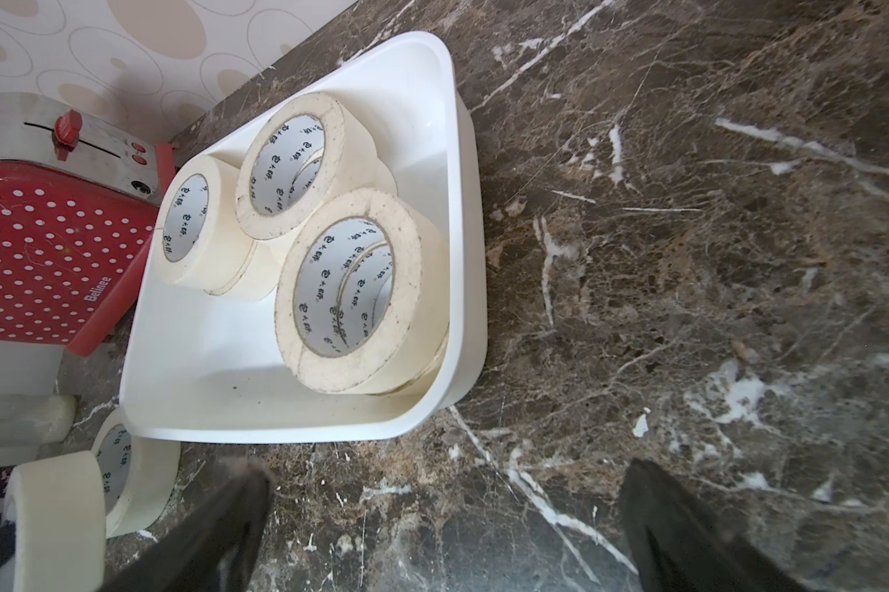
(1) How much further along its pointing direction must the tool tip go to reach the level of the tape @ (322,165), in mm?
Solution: ~199 mm
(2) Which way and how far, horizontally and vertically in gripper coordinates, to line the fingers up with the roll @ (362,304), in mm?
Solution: Left: 68 mm, down: 56 mm
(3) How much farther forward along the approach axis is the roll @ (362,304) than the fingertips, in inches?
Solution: ~6.9 in
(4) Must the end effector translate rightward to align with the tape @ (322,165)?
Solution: Nope
